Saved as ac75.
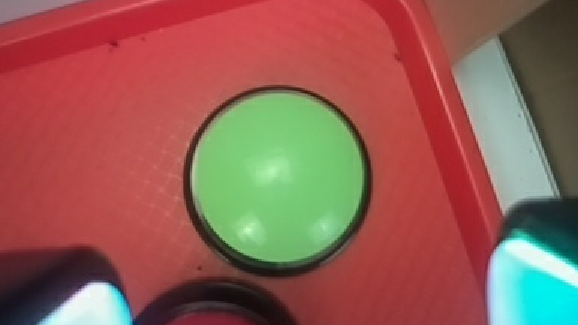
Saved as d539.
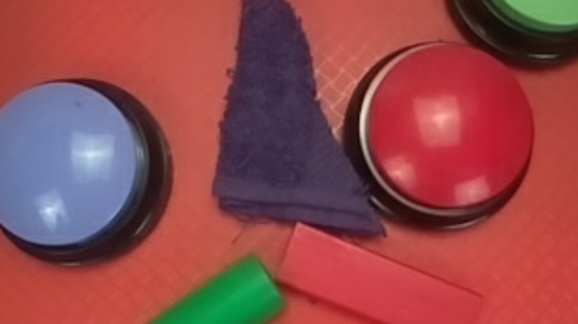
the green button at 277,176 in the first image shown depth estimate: 21 cm.
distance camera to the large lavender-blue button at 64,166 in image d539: 25 cm.
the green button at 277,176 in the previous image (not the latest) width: 8 cm.
